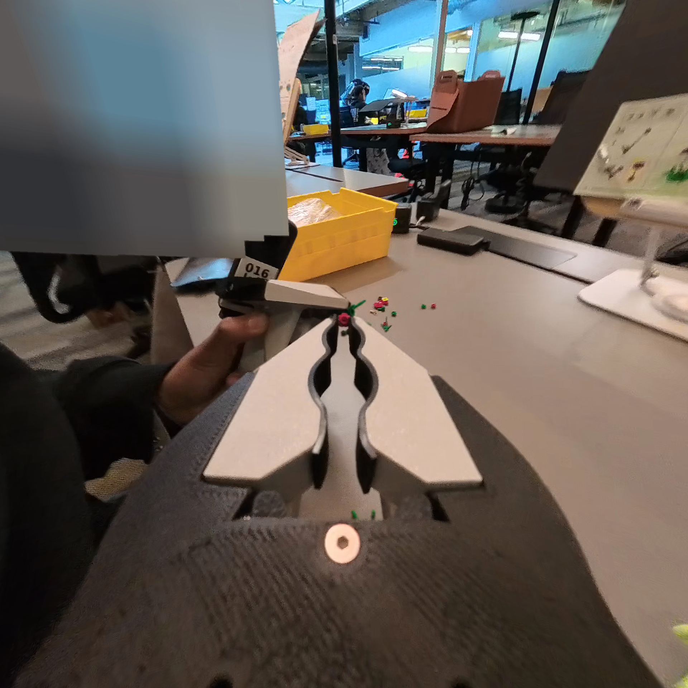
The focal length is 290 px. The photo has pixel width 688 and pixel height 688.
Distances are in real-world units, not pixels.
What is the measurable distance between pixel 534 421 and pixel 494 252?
0.44 meters

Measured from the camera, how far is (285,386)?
8.9 centimetres

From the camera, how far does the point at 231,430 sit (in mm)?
75

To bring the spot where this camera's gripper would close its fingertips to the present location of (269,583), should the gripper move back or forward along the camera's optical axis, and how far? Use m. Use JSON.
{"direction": "back", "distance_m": 0.107}

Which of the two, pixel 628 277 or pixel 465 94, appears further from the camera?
pixel 465 94

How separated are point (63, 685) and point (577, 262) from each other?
2.363 feet

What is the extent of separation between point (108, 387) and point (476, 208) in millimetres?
3666

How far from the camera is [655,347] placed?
0.35 metres

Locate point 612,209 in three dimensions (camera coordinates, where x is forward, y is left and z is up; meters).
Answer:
(0.370, -0.344, 0.173)

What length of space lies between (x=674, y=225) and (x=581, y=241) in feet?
8.04

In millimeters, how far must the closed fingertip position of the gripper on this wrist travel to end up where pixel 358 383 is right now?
50

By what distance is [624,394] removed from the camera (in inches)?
11.83

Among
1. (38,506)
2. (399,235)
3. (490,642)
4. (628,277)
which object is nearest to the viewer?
(490,642)

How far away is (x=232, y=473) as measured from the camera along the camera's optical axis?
0.07m

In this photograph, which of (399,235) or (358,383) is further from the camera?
(399,235)

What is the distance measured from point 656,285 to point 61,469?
743 millimetres

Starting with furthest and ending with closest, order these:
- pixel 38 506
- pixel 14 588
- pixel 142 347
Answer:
pixel 142 347, pixel 38 506, pixel 14 588

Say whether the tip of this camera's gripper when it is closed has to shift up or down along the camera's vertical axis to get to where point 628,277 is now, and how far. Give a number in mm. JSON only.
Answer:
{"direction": "up", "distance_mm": 96}

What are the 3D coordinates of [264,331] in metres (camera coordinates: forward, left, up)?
(0.215, 0.059, 0.009)

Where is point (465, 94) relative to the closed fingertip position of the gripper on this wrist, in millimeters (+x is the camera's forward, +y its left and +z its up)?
(1703, -782, 1588)

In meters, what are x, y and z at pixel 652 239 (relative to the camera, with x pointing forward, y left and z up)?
(0.384, -0.411, 0.139)

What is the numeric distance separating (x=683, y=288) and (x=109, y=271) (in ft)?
4.30

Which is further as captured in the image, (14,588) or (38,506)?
(38,506)

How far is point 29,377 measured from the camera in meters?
0.22

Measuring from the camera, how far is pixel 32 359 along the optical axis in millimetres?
1492

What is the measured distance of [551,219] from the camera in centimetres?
267.8

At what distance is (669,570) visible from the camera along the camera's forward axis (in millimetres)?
188
